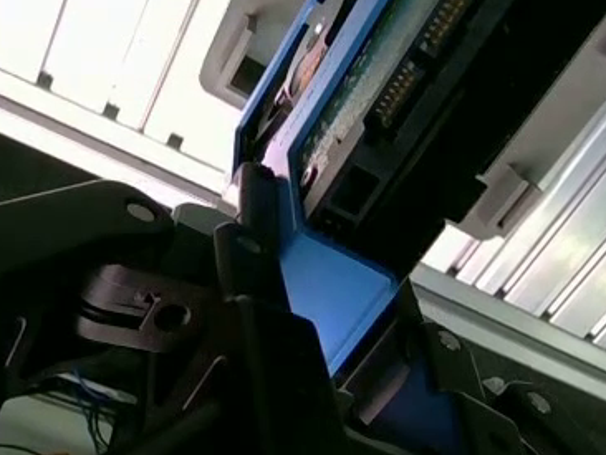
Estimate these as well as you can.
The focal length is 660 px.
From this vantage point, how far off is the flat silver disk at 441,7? about 4.7in
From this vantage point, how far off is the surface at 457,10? about 4.7in
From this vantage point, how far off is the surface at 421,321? about 5.1in
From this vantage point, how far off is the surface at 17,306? about 3.5in
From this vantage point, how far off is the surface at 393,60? about 5.1in
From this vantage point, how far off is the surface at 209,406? about 3.3in
